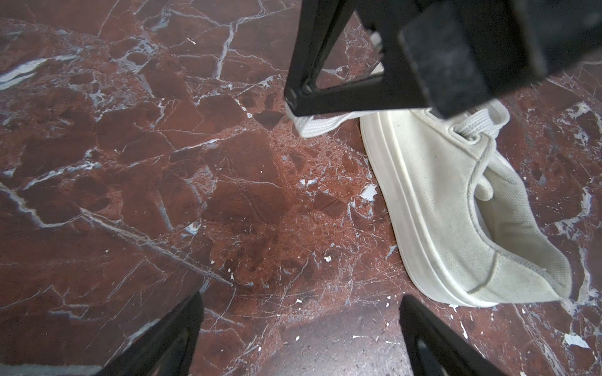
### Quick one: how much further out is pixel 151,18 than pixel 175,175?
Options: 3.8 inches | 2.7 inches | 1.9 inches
1.9 inches

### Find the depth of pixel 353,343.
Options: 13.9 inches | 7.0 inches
7.0 inches

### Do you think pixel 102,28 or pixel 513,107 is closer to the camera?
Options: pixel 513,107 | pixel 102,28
pixel 102,28

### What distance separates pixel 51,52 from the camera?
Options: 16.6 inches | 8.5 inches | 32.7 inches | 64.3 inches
8.5 inches

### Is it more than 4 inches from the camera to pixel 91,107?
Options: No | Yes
Yes

